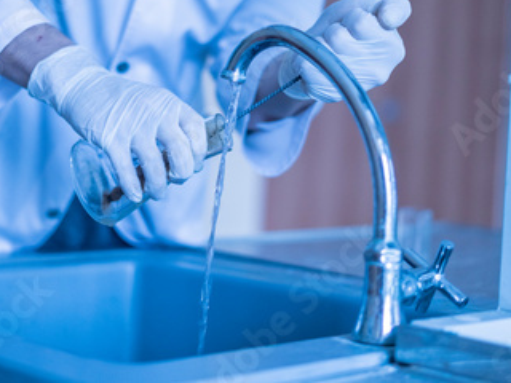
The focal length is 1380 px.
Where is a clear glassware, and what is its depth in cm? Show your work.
Pixel: (106, 176)
Endpoints: (77, 195), (222, 131)
Size in the image = sqrt((222 - 77)^2 + (195 - 131)^2) = 158 px
True size ≈ 15.6 cm
Depth = focal length * true size / size in the image = 1380 * 15.6 / 158 = 136.3 cm
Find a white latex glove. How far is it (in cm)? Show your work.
Pixel: (123, 120)
Endpoints: (40, 61), (198, 169)
Size in the image = sqrt((198 - 40)^2 + (169 - 61)^2) = 191 px
True size ≈ 19.2 cm
Depth = focal length * true size / size in the image = 1380 * 19.2 / 191 = 138.7 cm
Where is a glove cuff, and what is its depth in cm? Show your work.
Pixel: (63, 74)
Endpoints: (31, 94), (93, 55)
Size in the image = sqrt((93 - 31)^2 + (94 - 55)^2) = 73 px
True size ≈ 7.9 cm
Depth = focal length * true size / size in the image = 1380 * 7.9 / 73 = 149.3 cm
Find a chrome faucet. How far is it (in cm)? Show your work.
Pixel: (382, 176)
Endpoints: (286, 26), (420, 310)
Size in the image = sqrt((420 - 286)^2 + (310 - 26)^2) = 314 px
True size ≈ 28.0 cm
Depth = focal length * true size / size in the image = 1380 * 28.0 / 314 = 123.1 cm
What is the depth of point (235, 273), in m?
1.59
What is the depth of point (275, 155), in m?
1.80
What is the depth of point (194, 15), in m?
1.81
